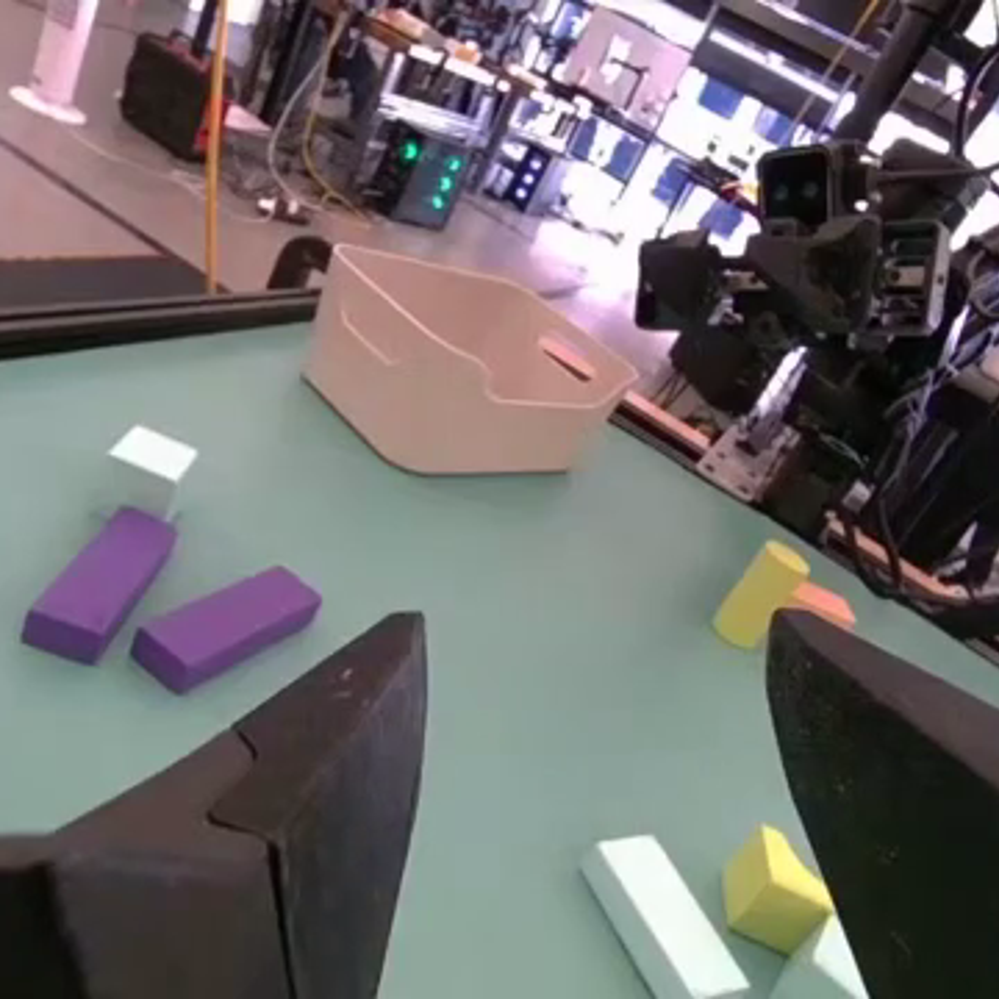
If this photo were flipped horizontally, left to right, would the purple bar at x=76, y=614 be on the left or right side of the cube at x=781, y=903? Answer in JSON. -> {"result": "right"}
A person facing toward the camera: which side of the purple bar is the white block at x=675, y=944 on for them, left or right? Answer in JSON. -> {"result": "left"}
If something struck the white block at x=675, y=944 on its left as seen in the photo, would the white block at x=675, y=944 move toward the edge or the middle of the frame? Answer in JSON. -> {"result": "the edge"}
